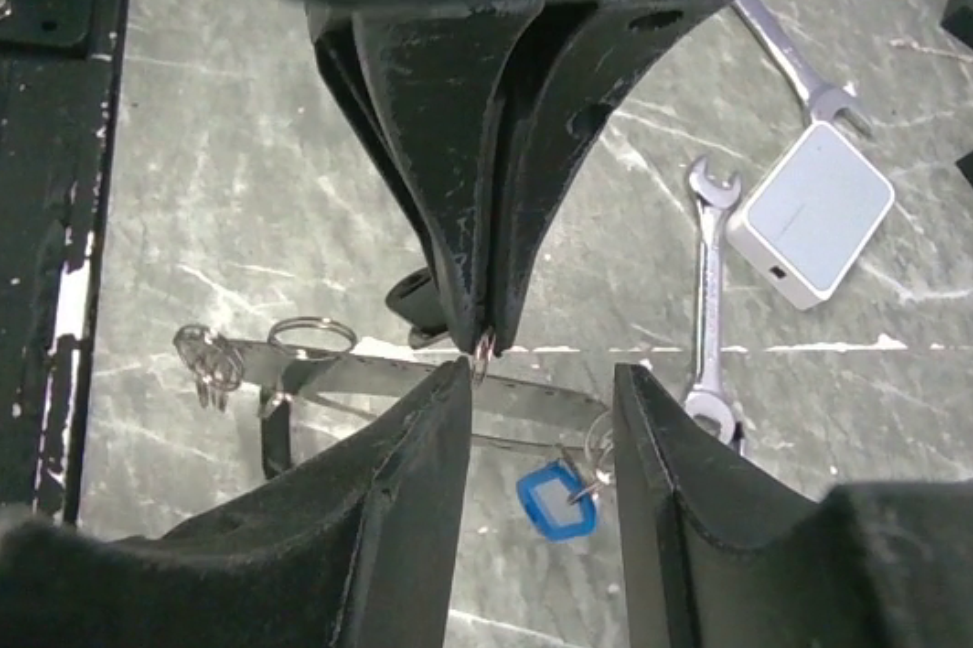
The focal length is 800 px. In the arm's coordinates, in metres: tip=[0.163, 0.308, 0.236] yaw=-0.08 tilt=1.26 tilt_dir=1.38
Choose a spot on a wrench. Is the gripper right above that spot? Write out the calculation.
Wrench: at (825, 99)
Where the gripper would land: (389, 504)
Offset right in the picture ≈ 0.257 m
Offset up in the picture ≈ 0.265 m
Picture right, in the arm's axes = (cos(yaw), sin(yaw)) = (cos(-0.08), sin(-0.08)) = (0.997, -0.080)
Picture up, in the arm's axes = (-sin(yaw), cos(yaw)) = (0.080, 0.997)
Move = offset right × picture right + offset up × picture up = 0.257 × (0.997, -0.080) + 0.265 × (0.080, 0.997) = (0.277, 0.244) m
Target = tip + move = (0.163, 0.308) + (0.277, 0.244) = (0.440, 0.552) m
Length of the move = √(0.277² + 0.244²) = 0.369 m
Lined up (within 0.02 m)? 0.369 ≥ 0.02, so no
